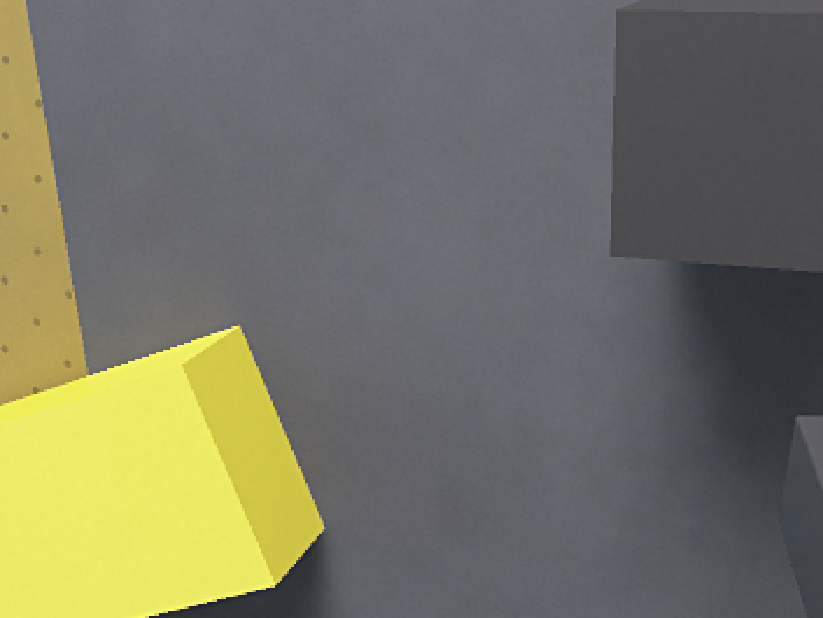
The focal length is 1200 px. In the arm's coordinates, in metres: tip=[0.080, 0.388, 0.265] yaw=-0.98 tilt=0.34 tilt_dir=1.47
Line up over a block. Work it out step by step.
Block: pixel (789, 129)
Spot straight below the gripper: (663, 117)
Gap right in the picture ≈ 0.027 m
Gap up in the picture ≈ 0.010 m
Picture right, in the arm's axes = (cos(yaw), sin(yaw)) = (cos(-0.98), sin(-0.98)) = (0.557, -0.830)
Picture up, in the arm's axes = (-sin(yaw), cos(yaw)) = (0.830, 0.557)
Move = gap right × picture right + gap up × picture up = 0.027 × (0.557, -0.830) + 0.010 × (0.830, 0.557) = (0.023, -0.017) m
Target = tip + move = (0.080, 0.388) + (0.023, -0.017) = (0.103, 0.371) m
Length of the move = √(0.023² + (-0.017)²) = 0.029 m
Lined up already (within 0.02 m)? 0.029 ≥ 0.02, so no
